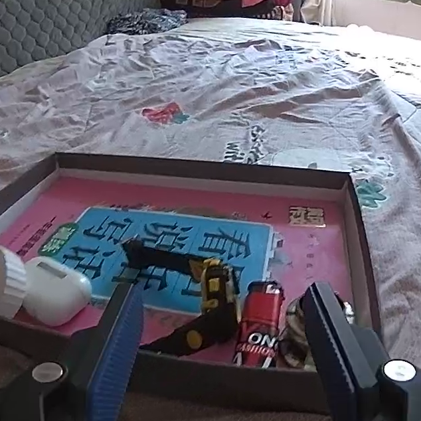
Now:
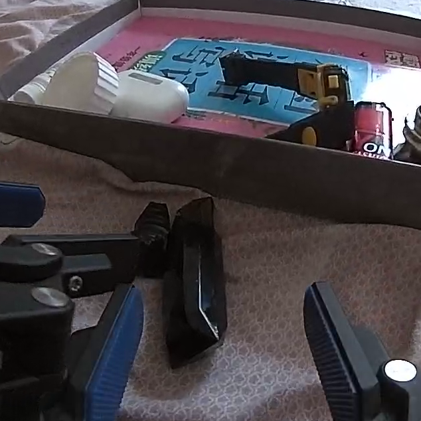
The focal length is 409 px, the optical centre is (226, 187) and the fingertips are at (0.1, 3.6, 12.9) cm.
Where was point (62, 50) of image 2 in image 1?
out of view
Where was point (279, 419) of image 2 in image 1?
out of view
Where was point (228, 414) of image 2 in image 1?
out of view
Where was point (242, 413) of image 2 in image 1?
out of view
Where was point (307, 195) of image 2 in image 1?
[194, 392]
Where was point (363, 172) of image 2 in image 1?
[238, 378]
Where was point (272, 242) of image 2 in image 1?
out of view
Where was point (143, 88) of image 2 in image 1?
[48, 283]
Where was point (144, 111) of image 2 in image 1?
[49, 307]
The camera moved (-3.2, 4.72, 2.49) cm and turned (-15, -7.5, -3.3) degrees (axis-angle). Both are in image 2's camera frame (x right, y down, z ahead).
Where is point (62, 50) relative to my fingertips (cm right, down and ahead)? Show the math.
Same point in image 1: out of view, so can't triangulate
Depth ≈ 29.6 cm
Right of the camera ≈ -13.2 cm
Down from the camera ≈ -11.1 cm
From the fingertips = (right, down, depth) - fingertips = (-13.2, -11.1, 29.6) - (0.1, 3.6, 12.9) = (-13.3, -14.7, 16.7) cm
Would closing now pinch that exact spot? no
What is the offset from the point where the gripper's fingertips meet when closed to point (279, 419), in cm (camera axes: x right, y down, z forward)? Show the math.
Same point in image 1: out of view, so can't triangulate
Depth ≈ 11.6 cm
Right of the camera ≈ 1.7 cm
Down from the camera ≈ 7.5 cm
From the fingertips = (right, down, depth) - fingertips = (1.7, 7.5, 11.6) - (0.1, 3.6, 12.9) = (1.6, 3.9, -1.3) cm
Would closing now pinch that exact spot? no
